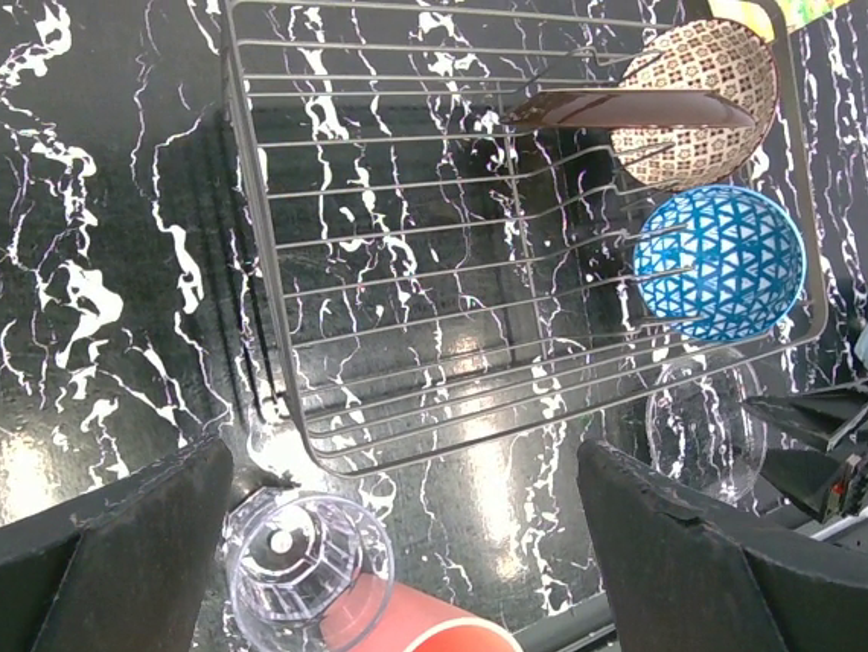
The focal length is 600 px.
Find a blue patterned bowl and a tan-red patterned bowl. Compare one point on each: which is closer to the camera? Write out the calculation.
Blue patterned bowl: pixel (739, 242), depth ≈ 45.5 cm
Tan-red patterned bowl: pixel (719, 57), depth ≈ 41.0 cm
Comparison: 41.0 < 45.5
Answer: tan-red patterned bowl
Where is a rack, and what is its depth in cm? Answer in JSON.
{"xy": [454, 303], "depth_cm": 43.3}
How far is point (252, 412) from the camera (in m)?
0.369
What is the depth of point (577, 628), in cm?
48.0
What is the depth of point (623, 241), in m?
0.505
